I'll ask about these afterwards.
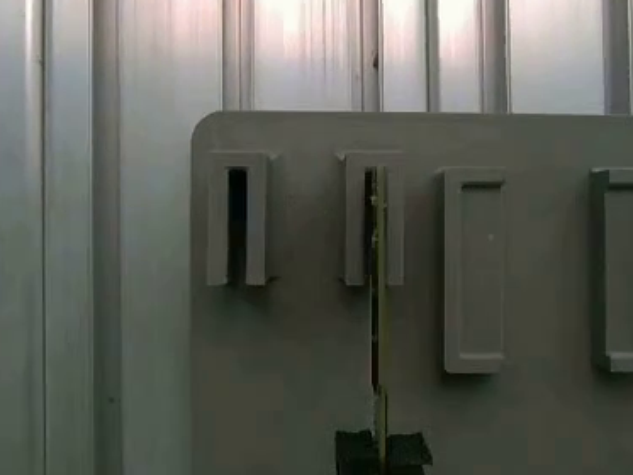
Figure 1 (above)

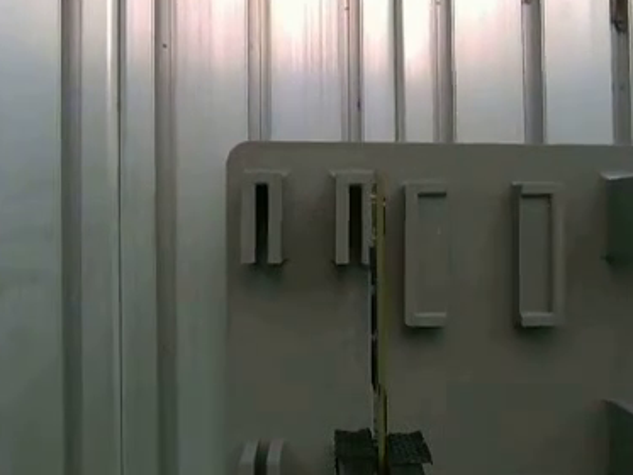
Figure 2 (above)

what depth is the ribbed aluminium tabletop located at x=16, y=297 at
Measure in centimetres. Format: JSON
{"answer_cm": 28.8}
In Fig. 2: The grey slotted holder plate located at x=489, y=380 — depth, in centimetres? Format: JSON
{"answer_cm": 28.4}
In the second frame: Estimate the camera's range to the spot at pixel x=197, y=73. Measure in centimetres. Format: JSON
{"answer_cm": 28.7}
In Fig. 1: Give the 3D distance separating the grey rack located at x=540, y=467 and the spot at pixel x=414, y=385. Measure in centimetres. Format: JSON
{"answer_cm": 4.5}
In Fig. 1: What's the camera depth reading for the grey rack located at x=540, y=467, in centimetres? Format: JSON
{"answer_cm": 20.2}
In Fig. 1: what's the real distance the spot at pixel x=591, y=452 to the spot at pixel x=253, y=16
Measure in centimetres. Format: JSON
{"answer_cm": 16.8}
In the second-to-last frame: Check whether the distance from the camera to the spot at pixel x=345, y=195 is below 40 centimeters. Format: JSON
{"answer": true}
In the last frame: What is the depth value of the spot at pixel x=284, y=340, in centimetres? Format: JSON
{"answer_cm": 28.3}
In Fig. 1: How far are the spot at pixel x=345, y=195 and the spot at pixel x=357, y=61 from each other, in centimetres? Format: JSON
{"answer_cm": 4.7}
